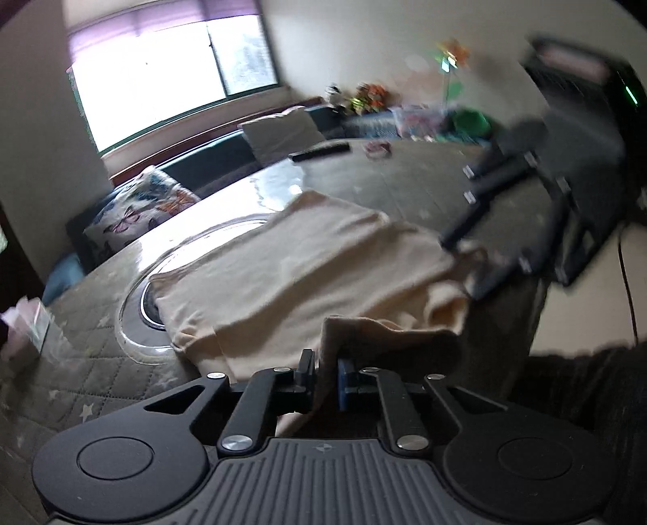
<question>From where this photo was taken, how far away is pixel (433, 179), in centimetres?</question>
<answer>approximately 43.7 cm</answer>
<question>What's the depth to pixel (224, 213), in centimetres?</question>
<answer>approximately 53.3 cm</answer>
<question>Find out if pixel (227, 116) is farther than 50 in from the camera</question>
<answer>yes</answer>
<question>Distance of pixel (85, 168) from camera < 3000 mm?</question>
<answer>yes</answer>
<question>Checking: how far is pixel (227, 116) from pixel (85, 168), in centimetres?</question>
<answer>approximately 152.0 cm</answer>
